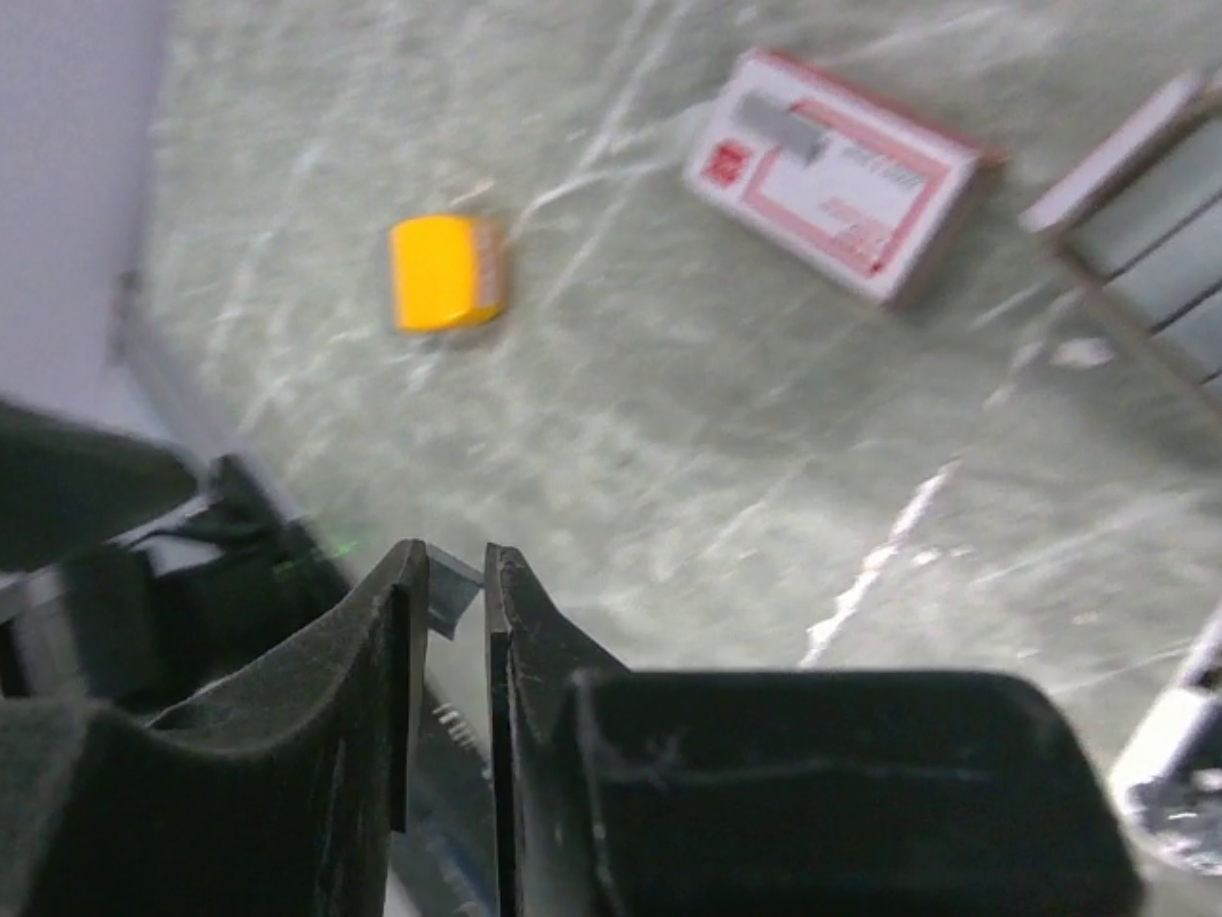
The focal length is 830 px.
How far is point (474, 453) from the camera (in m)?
0.342
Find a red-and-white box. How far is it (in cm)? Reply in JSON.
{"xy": [827, 170], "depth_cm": 20.3}
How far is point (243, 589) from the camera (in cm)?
42.1
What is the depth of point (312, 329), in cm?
42.3
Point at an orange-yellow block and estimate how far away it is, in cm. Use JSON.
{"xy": [443, 247], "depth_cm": 30.8}
